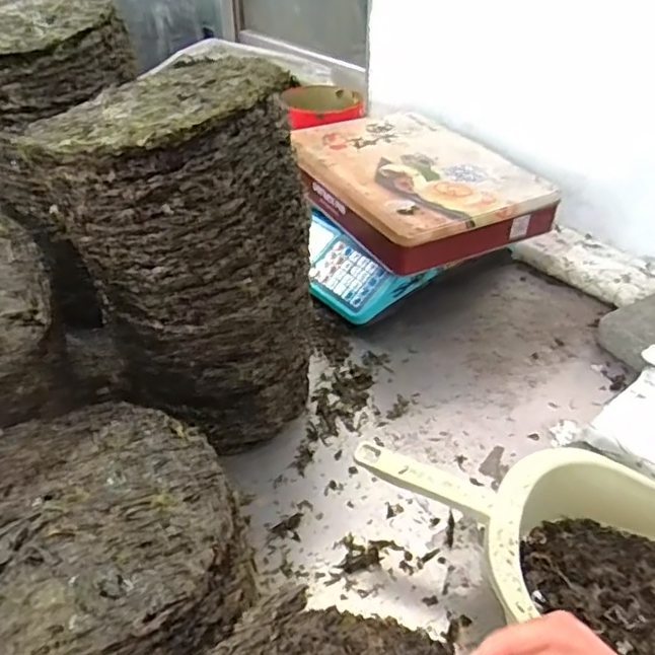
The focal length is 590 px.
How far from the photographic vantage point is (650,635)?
0.486m

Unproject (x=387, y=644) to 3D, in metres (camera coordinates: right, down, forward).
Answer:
(0.032, 0.166, 0.306)

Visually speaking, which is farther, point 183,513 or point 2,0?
point 2,0

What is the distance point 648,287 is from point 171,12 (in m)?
1.488

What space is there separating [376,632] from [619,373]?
0.613 meters

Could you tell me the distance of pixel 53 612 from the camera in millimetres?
327

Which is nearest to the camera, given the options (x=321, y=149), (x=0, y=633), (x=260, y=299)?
(x=0, y=633)

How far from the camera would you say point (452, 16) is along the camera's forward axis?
3.918 feet

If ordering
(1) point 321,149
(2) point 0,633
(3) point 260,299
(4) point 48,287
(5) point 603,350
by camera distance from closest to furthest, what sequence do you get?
(2) point 0,633, (4) point 48,287, (3) point 260,299, (5) point 603,350, (1) point 321,149

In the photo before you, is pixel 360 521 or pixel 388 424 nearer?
pixel 360 521

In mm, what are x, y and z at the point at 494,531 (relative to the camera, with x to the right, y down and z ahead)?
(137, 167, 479)

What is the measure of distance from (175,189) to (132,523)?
0.227 meters

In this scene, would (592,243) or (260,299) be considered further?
(592,243)

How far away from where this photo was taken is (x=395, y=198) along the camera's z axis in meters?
0.809

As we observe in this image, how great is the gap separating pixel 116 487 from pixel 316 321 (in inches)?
19.57

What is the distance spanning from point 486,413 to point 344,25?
1290 millimetres

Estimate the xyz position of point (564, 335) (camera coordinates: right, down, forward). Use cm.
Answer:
(34.8, 1.1, 86.0)

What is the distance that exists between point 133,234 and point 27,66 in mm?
310

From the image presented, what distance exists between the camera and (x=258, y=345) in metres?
0.556

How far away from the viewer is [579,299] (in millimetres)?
928

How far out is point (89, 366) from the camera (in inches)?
29.44

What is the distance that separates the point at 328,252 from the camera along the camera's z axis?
910 mm

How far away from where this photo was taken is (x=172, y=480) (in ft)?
1.325
